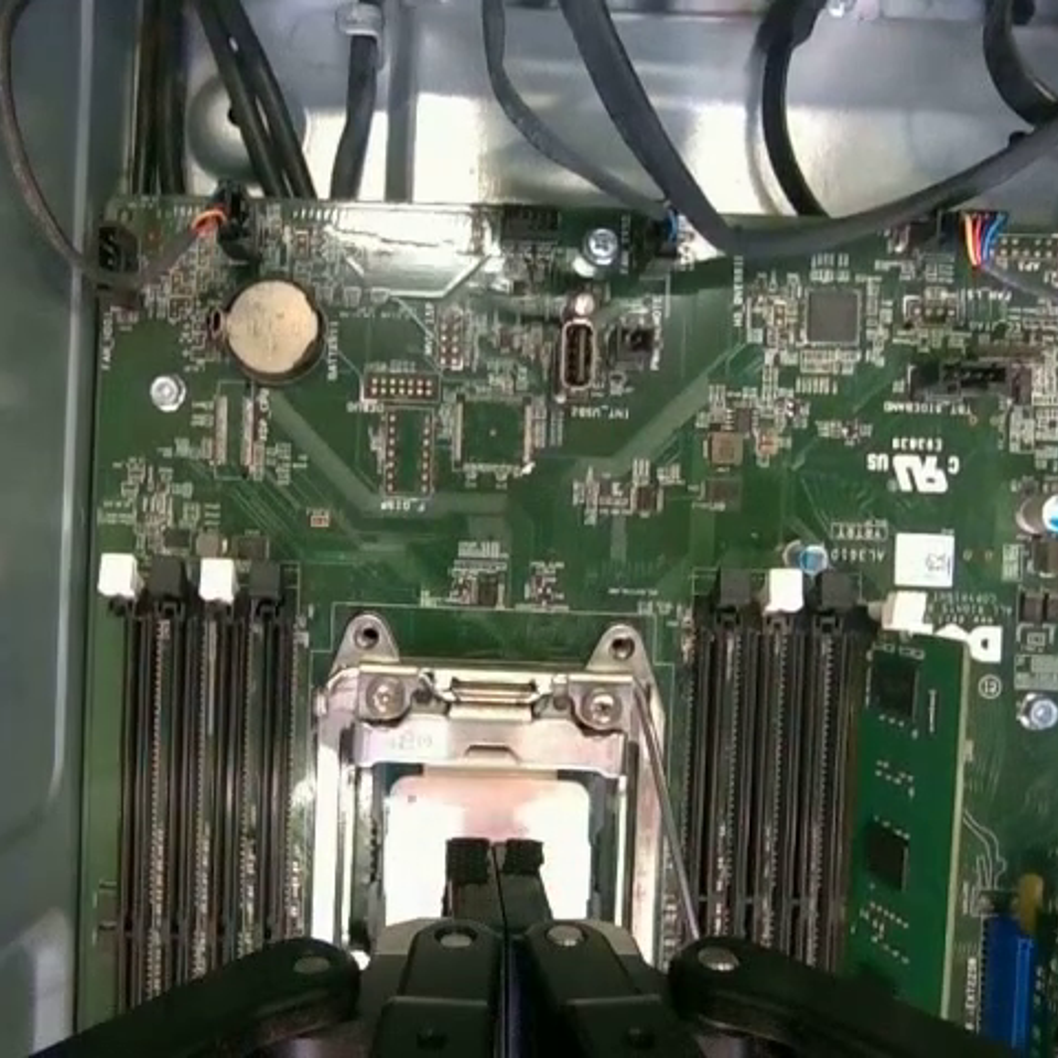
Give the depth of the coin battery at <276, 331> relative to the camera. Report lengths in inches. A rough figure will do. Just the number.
7
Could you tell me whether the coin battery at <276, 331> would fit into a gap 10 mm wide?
No.
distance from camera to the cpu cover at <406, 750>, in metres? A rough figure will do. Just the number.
0.19
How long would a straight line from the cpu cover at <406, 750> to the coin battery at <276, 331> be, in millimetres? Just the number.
93
